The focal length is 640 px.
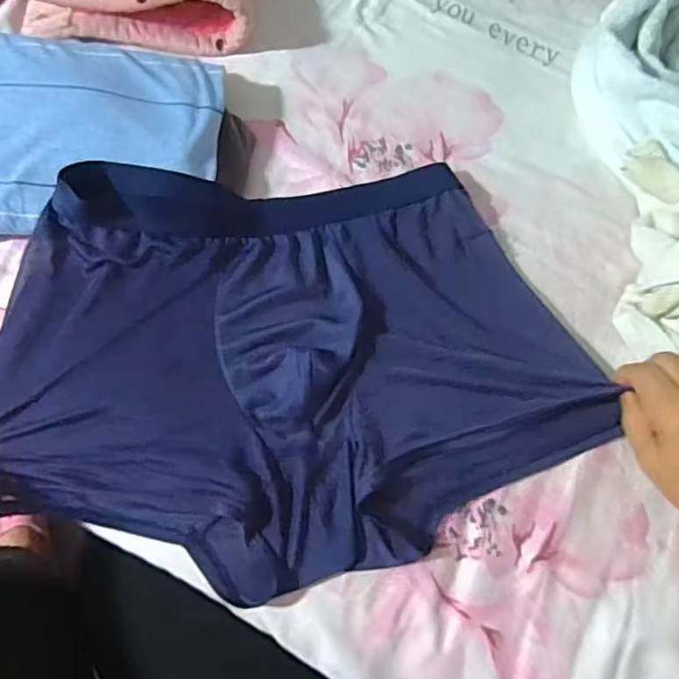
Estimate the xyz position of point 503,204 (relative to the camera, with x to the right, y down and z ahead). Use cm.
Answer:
(13.7, -11.5, 54.3)

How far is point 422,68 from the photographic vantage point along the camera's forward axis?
58.7cm

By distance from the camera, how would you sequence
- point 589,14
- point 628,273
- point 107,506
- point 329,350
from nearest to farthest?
point 107,506 → point 329,350 → point 628,273 → point 589,14

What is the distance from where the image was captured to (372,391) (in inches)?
17.64

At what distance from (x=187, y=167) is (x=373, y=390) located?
0.211 metres

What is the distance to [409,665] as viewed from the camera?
0.414 metres

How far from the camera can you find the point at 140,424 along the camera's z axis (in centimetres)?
42.8

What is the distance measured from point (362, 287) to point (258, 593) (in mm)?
218

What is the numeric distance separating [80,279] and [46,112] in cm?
13.1

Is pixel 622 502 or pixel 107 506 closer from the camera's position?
pixel 107 506

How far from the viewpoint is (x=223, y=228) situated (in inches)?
18.32

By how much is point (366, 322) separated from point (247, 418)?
0.374ft

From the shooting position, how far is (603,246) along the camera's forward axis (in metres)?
0.543

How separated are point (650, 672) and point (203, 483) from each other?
11.36 inches

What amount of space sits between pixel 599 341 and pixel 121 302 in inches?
14.13

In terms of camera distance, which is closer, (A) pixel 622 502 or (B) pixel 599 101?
(A) pixel 622 502

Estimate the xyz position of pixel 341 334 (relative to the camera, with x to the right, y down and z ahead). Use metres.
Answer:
(0.000, -0.004, 0.454)

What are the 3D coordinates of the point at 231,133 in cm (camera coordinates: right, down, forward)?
(-8.7, -16.5, 49.4)

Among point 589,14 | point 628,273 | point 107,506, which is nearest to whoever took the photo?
point 107,506

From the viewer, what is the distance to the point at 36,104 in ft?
1.468

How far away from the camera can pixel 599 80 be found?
22.12 inches

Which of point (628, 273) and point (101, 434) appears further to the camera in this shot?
point (628, 273)

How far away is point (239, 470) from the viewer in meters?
0.407
